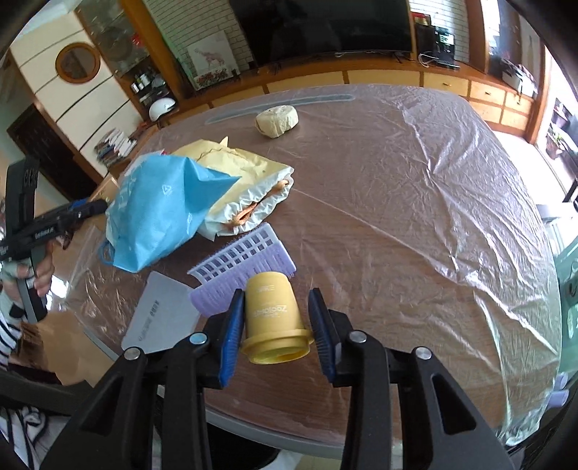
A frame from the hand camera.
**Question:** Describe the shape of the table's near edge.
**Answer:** Curved and rounded

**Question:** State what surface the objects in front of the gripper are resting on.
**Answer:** They are resting on a table with a brown top and a shiny, wrinkled clear cover.

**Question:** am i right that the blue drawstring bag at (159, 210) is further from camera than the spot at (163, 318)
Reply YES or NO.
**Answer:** NO

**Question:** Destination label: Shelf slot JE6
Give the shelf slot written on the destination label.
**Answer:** The destination label says shelf slot JE6.

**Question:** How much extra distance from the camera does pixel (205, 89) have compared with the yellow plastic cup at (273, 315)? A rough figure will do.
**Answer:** 58 inches

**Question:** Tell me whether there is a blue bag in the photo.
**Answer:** Yes, there is a blue bag on the left side of the table.

